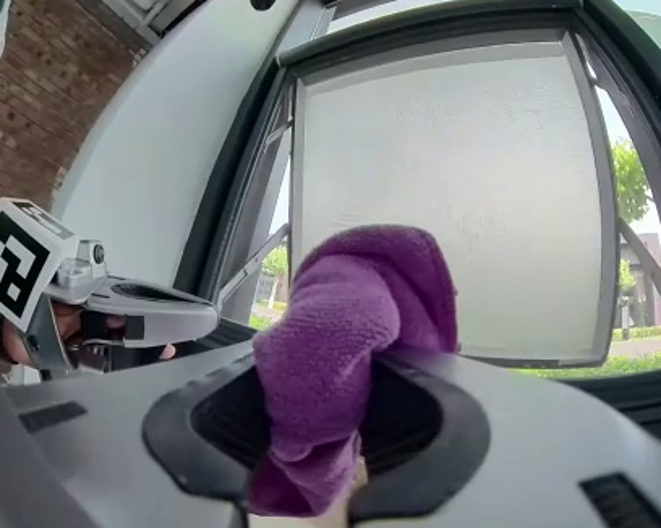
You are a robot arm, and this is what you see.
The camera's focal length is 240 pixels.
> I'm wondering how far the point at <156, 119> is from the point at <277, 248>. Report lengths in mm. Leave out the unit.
425
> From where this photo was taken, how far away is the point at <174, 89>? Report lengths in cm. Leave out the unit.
35.8
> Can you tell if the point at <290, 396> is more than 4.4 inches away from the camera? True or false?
false
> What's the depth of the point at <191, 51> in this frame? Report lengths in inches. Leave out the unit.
14.1
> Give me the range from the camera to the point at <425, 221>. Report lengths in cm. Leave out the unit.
50.0
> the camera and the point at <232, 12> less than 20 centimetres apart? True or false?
false
